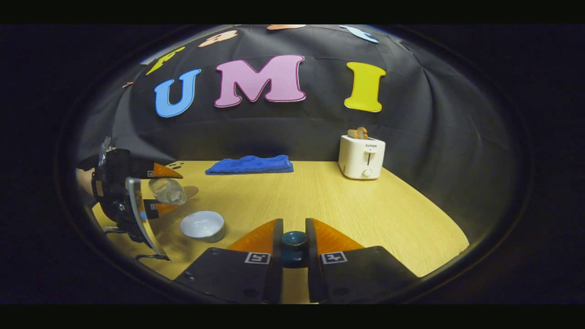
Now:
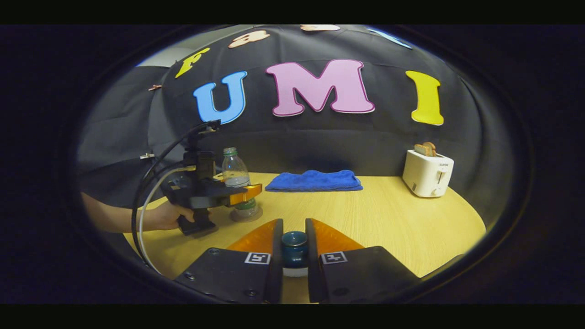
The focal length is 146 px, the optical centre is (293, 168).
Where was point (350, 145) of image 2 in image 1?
[282, 131]
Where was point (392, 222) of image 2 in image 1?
[313, 198]
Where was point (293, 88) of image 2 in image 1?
[234, 82]
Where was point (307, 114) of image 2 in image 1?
[244, 105]
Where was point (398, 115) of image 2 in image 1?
[331, 103]
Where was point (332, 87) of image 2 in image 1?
[269, 79]
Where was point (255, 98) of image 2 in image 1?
[203, 92]
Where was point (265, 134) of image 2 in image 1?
[209, 124]
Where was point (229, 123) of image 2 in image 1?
[179, 115]
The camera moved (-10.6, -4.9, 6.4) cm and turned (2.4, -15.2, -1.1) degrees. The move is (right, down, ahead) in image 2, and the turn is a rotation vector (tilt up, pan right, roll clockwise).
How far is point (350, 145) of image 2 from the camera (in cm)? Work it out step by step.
Same point in image 1: (282, 131)
Lens distortion: too large to triangulate
Depth ≈ 54.6 cm
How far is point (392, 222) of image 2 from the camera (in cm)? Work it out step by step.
Same point in image 1: (313, 198)
Lens distortion: too large to triangulate
Depth ≈ 28.9 cm
